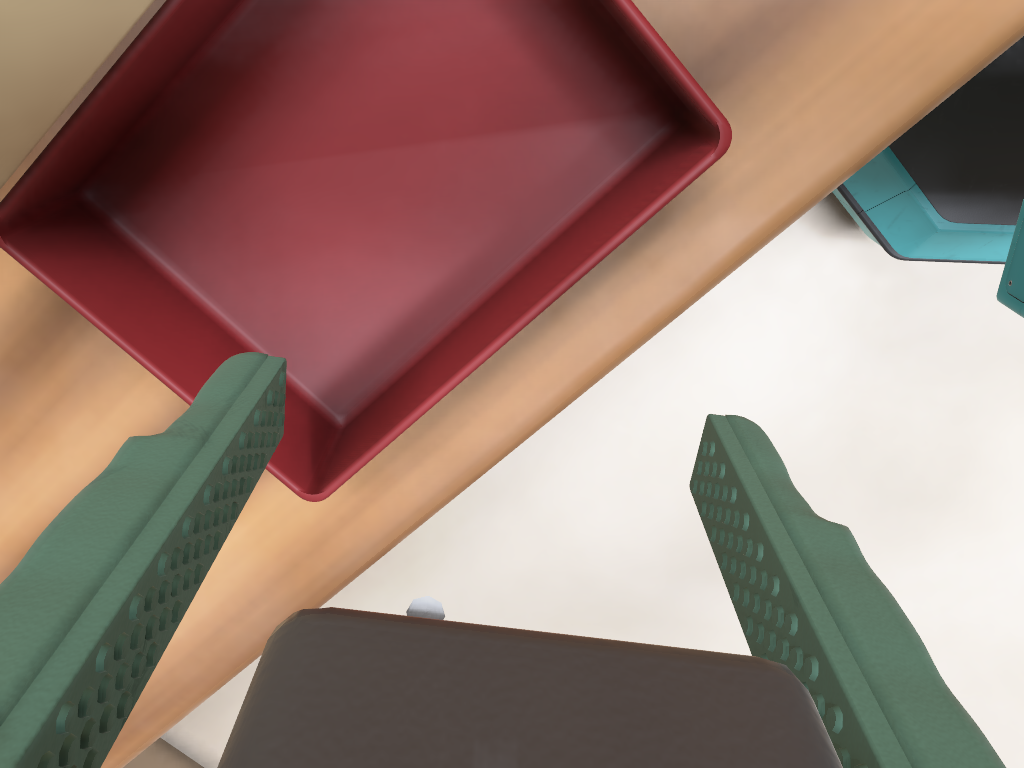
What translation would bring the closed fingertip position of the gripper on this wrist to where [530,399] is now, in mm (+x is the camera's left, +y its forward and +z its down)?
(-9, 109, -3)

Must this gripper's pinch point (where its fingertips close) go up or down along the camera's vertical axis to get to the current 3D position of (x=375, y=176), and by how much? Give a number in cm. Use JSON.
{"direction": "up", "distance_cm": 6.7}

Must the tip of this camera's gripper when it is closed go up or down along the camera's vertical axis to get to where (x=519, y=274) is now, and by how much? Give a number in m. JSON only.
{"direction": "up", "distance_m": 0.040}

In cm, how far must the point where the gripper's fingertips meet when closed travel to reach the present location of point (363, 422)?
10.4

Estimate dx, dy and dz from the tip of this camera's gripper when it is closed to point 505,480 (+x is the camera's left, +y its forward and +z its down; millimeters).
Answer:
(5, 979, 121)

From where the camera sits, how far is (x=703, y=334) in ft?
3.469

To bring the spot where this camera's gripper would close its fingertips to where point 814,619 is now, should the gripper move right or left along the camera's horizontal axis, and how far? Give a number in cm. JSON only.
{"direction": "right", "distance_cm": 4.2}

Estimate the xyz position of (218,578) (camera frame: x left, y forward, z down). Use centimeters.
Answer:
(10.5, 30.9, 7.0)

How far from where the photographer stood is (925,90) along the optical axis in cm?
23.7

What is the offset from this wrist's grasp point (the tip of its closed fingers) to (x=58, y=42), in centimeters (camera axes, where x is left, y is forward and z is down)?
(8.9, 0.7, -7.7)

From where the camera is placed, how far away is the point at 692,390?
1089 mm

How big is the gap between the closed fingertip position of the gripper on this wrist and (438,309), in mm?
100

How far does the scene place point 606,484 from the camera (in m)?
1.148

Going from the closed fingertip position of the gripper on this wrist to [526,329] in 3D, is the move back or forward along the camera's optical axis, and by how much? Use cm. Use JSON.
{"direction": "forward", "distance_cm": 9.9}

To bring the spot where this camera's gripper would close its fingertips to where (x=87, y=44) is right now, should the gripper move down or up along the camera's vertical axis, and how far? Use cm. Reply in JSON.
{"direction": "up", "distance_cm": 8.0}

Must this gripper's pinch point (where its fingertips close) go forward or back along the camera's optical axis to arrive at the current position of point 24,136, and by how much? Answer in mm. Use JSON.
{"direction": "forward", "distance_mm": 25}

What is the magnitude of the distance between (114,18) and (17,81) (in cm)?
2.4

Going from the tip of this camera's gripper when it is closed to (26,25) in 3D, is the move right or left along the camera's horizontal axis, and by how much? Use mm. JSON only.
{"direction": "left", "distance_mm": 90}

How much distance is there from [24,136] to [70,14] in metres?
0.036

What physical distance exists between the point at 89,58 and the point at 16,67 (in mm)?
18
